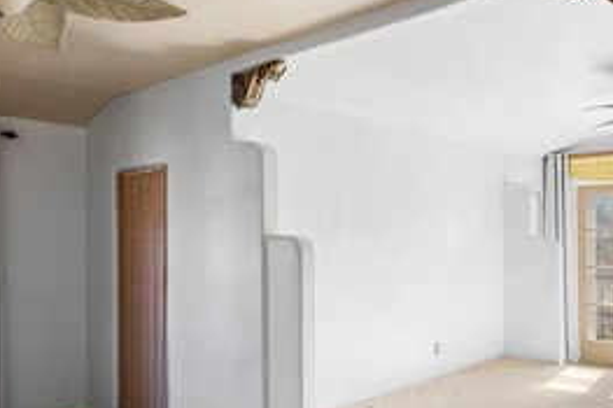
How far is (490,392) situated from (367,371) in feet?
3.65

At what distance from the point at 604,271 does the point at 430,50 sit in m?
4.28

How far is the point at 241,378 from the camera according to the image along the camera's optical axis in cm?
393

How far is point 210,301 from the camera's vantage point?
418 centimetres

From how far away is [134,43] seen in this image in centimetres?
379

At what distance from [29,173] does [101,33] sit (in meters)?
2.14

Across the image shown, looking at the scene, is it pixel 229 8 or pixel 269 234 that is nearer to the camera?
pixel 229 8

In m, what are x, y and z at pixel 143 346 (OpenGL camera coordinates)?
(-1.30, -1.15, -4.85)

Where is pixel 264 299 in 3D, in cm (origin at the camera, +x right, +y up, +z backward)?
(-26, -62, -383)

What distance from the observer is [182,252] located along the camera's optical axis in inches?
174

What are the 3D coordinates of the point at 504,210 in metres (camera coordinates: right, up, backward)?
(2.27, -0.10, -6.95)

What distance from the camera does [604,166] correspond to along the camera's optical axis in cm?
654

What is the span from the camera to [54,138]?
543 cm

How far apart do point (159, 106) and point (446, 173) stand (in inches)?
112

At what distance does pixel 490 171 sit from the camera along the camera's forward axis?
6693 mm

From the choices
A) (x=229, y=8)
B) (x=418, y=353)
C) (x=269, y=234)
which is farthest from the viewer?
(x=418, y=353)

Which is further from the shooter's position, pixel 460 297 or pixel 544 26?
pixel 460 297

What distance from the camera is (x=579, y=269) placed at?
6.88 m

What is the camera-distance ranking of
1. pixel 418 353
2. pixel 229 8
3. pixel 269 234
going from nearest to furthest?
pixel 229 8 < pixel 269 234 < pixel 418 353

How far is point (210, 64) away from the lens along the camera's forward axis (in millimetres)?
4200

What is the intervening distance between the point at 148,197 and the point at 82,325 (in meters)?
1.51

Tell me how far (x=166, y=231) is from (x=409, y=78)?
2107mm
